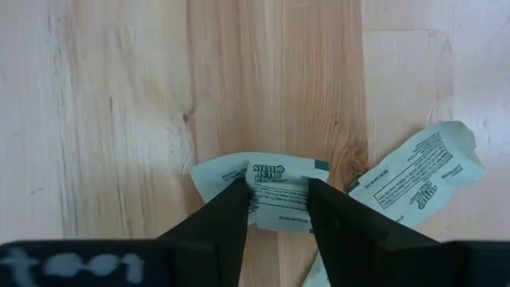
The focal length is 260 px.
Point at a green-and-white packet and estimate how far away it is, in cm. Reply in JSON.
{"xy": [406, 187], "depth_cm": 11.0}
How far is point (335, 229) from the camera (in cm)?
7.9
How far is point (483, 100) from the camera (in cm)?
11.8
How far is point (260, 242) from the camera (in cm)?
10.6
